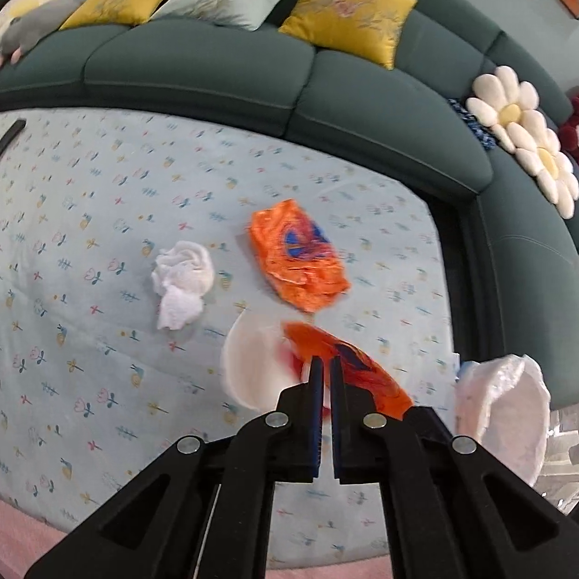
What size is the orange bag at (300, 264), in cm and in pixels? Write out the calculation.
Actual span ≈ 12.7 cm
Edges: (269, 208), (324, 306)
Span in the image = √((324 - 269)² + (306 - 208)²) = 112 px
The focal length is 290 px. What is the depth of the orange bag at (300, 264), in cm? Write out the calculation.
Depth = focal length · actual span / span in the image = 290 · 12.7 / 112 = 32.9 cm
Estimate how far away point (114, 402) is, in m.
0.20
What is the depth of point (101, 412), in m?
0.19
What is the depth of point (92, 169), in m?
0.26
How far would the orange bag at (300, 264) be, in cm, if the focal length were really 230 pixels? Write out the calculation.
Depth = focal length · actual span / span in the image = 230 · 12.7 / 112 = 26.1 cm
